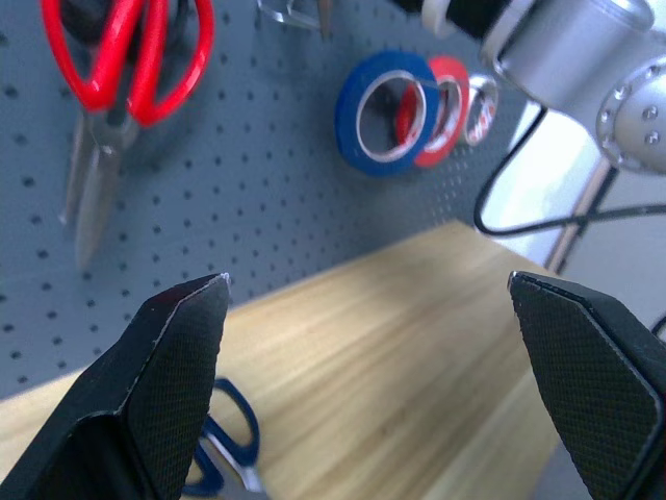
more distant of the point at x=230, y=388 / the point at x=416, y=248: The point at x=416, y=248.
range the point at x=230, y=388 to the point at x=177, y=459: 11 in.
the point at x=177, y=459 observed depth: 3 in.
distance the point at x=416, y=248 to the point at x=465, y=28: 15 in.
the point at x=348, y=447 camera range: 12 in.
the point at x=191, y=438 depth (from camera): 3 in.
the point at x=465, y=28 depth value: 9 in.
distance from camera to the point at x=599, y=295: 3 in.
